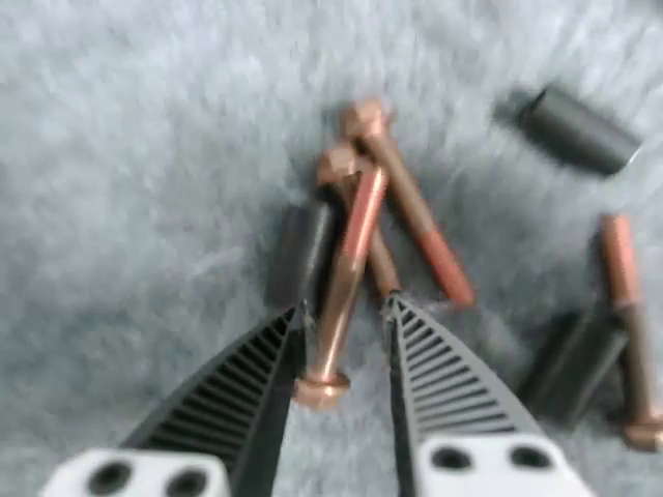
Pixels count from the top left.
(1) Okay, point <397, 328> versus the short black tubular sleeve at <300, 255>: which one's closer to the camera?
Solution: The nearer one is point <397, 328>.
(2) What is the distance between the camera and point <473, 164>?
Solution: Roughly 15.5cm from the viewpoint.
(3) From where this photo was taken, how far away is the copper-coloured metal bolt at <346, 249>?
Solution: Roughly 14.1cm from the viewpoint.
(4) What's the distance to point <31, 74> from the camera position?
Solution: Its depth is about 15.6cm.
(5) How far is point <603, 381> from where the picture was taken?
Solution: Depth: 13.8cm.
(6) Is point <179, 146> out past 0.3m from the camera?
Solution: no
